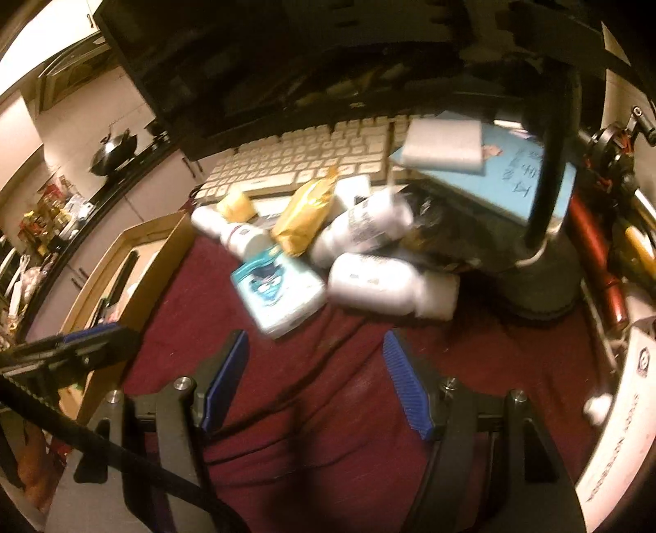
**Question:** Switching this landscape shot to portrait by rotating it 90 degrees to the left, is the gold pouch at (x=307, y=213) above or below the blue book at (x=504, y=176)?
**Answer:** below

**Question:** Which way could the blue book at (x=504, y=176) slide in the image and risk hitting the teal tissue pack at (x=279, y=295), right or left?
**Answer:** left

